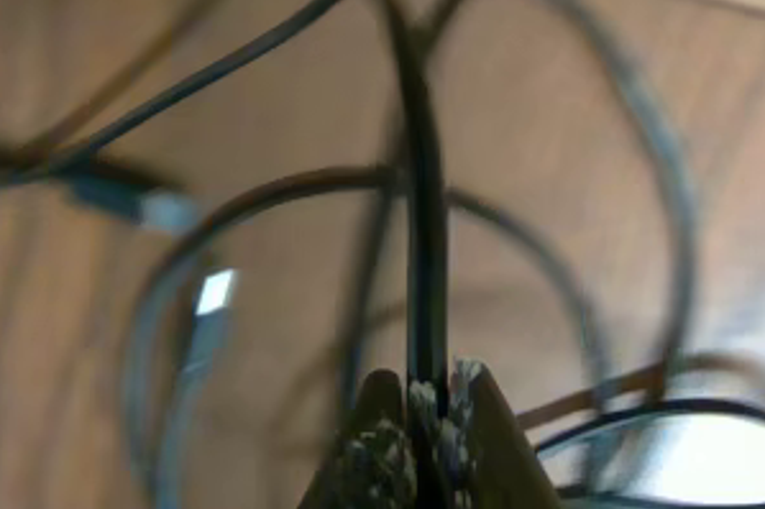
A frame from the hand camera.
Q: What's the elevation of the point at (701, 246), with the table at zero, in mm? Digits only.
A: 0
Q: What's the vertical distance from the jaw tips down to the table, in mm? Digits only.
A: 156
